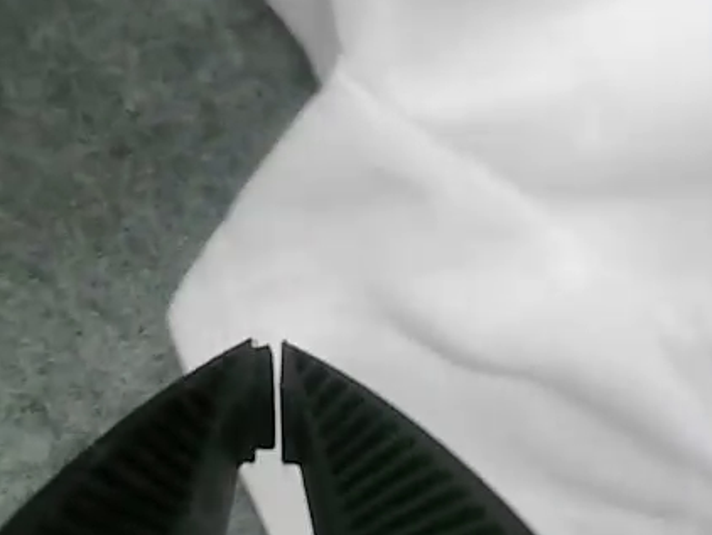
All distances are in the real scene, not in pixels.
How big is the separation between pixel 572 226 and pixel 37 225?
4.04 inches

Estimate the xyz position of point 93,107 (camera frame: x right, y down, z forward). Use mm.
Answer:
(-47, -29, 136)

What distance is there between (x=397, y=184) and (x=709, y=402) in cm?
8.4

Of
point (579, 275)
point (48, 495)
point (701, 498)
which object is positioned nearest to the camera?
point (48, 495)

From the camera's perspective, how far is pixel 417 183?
0.480 ft

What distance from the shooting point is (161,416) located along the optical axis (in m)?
0.110

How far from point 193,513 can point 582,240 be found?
0.310 ft

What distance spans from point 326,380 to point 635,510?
0.093 meters

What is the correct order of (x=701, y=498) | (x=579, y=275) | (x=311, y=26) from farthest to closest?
1. (x=701, y=498)
2. (x=579, y=275)
3. (x=311, y=26)

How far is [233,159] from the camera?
5.58 inches

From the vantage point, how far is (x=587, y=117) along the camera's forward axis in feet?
0.475

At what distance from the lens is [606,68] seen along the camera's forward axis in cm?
14.2

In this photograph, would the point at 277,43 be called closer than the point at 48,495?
No

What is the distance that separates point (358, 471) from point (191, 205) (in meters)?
0.065

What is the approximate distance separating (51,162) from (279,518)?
0.090 metres

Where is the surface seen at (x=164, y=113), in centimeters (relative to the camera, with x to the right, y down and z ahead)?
(-3.5, -2.8, 13.8)

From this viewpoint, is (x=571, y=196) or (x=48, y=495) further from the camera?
(x=571, y=196)

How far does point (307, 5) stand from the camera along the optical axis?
134 mm

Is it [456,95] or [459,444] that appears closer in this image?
[456,95]

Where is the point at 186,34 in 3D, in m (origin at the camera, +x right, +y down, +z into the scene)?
(-0.030, -0.041, 0.133)

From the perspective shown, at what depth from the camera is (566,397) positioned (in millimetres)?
165

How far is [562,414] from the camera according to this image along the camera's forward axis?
0.166 meters

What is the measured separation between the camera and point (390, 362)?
159 millimetres
